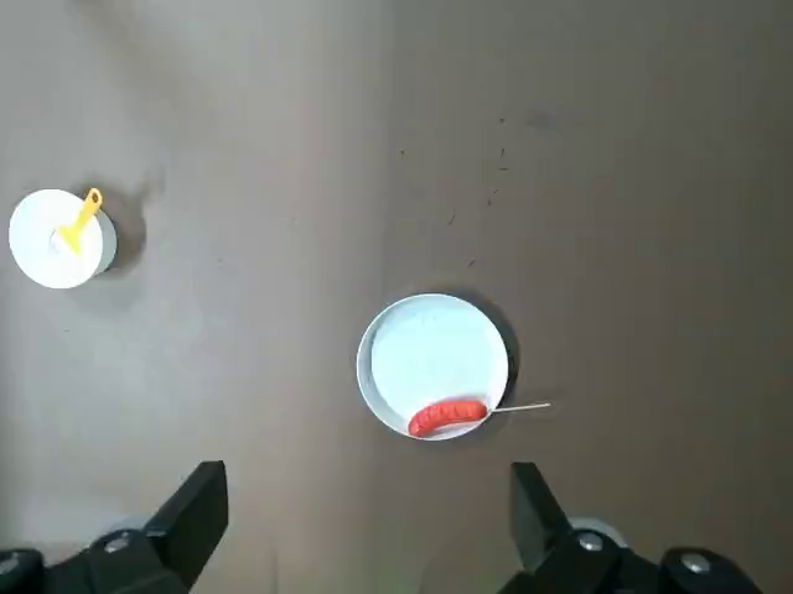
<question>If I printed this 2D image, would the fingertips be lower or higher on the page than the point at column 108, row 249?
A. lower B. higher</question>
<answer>A. lower</answer>
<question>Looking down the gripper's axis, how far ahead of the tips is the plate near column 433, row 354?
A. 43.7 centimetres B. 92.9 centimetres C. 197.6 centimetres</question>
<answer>A. 43.7 centimetres</answer>
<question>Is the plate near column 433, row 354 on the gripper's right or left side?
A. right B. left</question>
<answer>A. right</answer>
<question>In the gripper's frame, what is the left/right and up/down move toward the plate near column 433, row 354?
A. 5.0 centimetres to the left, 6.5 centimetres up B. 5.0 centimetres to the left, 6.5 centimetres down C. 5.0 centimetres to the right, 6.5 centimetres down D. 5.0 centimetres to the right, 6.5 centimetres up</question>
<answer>C. 5.0 centimetres to the right, 6.5 centimetres down</answer>
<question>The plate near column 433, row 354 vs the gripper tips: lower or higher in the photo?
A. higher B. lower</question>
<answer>A. higher</answer>
